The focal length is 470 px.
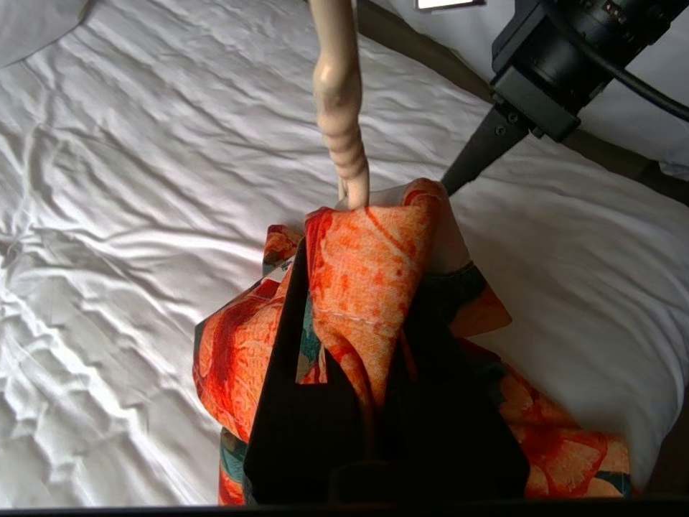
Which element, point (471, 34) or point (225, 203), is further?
point (471, 34)

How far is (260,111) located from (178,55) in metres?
0.19

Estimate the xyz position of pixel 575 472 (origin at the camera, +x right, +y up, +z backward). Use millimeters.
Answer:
(210, -196, -440)

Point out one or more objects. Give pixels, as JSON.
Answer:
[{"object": "shirt", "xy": [362, 243]}, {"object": "hanger", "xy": [341, 107]}]

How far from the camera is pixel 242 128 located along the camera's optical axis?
2.158 feet

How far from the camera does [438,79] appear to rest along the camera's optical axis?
2.396 ft

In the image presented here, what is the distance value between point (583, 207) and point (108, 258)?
60.1cm

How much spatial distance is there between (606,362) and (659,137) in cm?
73.3

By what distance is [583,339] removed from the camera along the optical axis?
0.53 m

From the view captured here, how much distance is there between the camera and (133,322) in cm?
50.2

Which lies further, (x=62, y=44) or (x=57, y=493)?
(x=62, y=44)

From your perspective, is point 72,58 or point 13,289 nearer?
point 13,289

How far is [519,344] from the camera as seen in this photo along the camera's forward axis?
1.718 feet

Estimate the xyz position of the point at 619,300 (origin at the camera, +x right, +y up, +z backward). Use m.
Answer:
(0.314, -0.049, -0.559)

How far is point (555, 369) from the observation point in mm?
510

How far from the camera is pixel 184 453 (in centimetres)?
42.8

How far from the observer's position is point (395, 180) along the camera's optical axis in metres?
0.63

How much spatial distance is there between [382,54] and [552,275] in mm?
430
